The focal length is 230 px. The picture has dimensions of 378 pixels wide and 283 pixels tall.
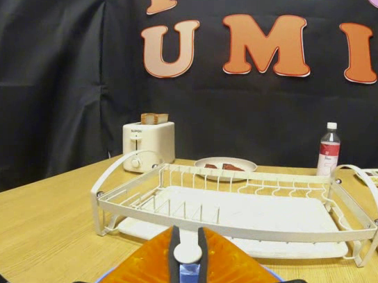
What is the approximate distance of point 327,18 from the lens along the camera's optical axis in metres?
0.682

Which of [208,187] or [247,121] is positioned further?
[247,121]

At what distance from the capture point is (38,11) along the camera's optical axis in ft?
2.318

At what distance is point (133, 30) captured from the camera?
0.999m

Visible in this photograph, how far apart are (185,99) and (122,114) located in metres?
0.342

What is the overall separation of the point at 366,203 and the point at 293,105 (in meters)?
0.518

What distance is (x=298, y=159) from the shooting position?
80.8cm

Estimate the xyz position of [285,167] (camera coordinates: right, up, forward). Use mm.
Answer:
(351, -109, 769)

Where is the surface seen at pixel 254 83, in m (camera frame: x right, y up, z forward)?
(0.257, 0.259, 0.837)

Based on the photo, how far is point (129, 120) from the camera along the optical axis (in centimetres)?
107.0

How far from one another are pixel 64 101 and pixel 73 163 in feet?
1.095

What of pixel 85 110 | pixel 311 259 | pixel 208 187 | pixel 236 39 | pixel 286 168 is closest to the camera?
pixel 311 259

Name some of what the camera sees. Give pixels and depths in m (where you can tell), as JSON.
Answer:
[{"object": "dish rack", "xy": [236, 204], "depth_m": 0.446}, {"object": "wooden worktop", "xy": [42, 219], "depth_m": 0.352}, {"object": "white toaster", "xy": [148, 146]}, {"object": "clear bottle", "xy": [329, 151]}, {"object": "white spoon", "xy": [187, 252]}]

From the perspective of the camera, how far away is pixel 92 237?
316mm

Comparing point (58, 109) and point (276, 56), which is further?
point (58, 109)

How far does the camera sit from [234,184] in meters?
0.583

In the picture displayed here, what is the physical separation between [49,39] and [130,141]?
735mm

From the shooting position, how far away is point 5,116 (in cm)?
69.3
